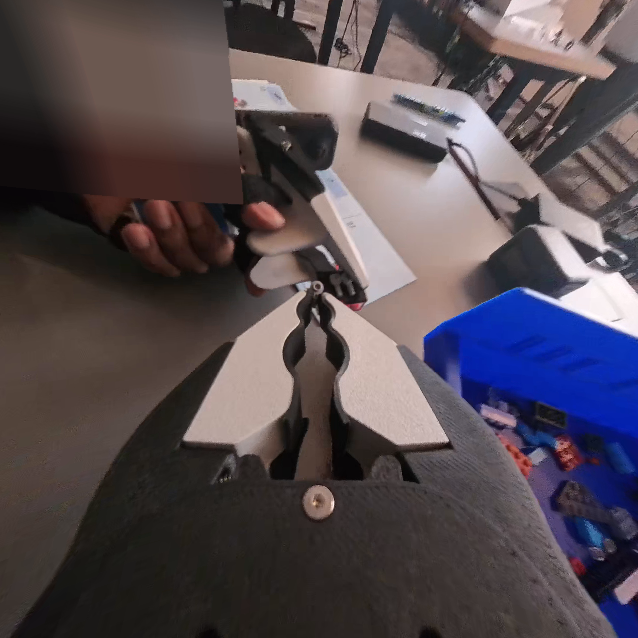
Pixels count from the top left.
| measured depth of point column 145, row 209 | 158 millimeters |
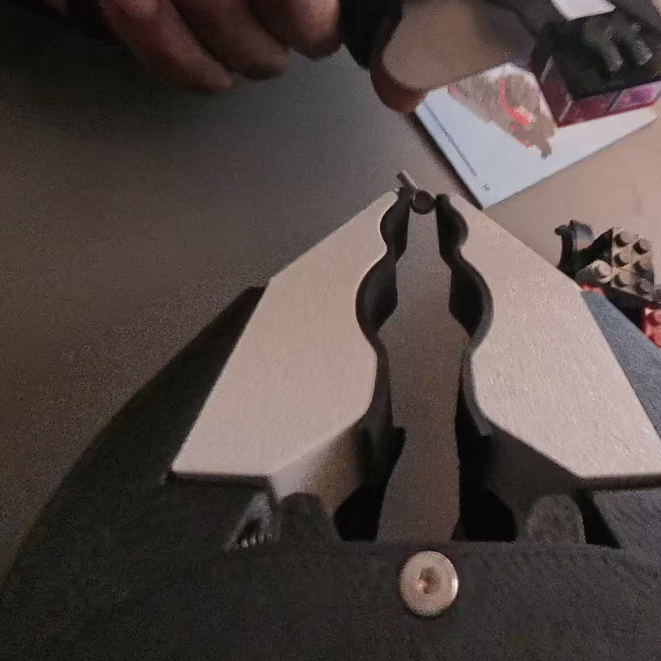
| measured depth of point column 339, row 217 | 178 millimeters |
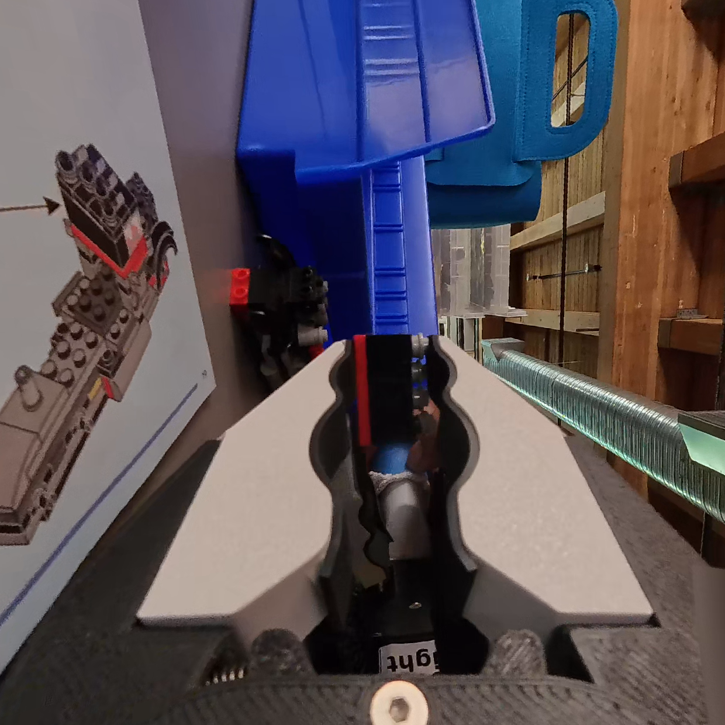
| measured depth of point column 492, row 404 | 101 millimeters |
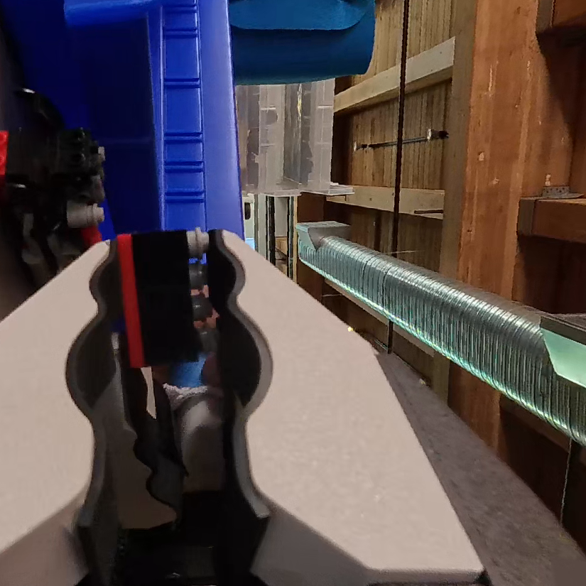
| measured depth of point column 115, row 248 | 119 millimeters |
